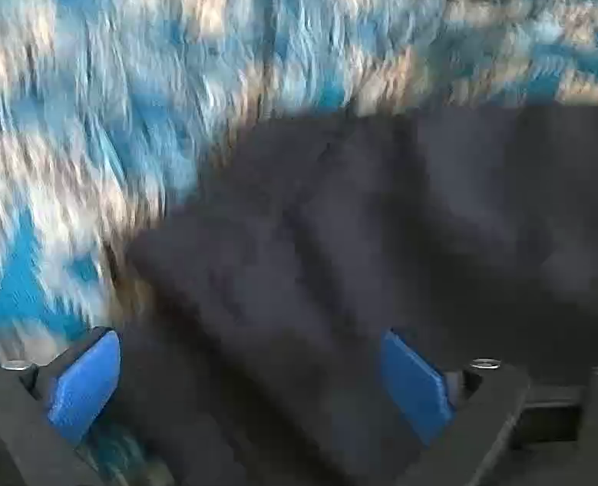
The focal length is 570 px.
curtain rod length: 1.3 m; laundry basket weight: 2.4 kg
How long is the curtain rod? The curtain rod is 1.3 m long.
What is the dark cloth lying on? A patterned fabric surface
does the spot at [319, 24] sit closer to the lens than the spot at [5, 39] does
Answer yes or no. no
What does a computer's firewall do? It monitors network traffic and blocks connections that its rules don't allow.
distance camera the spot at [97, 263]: about 23.6 cm
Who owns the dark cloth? The photo can't show who owns the dark cloth.
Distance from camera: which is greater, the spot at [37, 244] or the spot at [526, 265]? the spot at [37, 244]
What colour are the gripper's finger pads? Blue
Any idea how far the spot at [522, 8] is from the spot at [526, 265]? about 33.4 cm
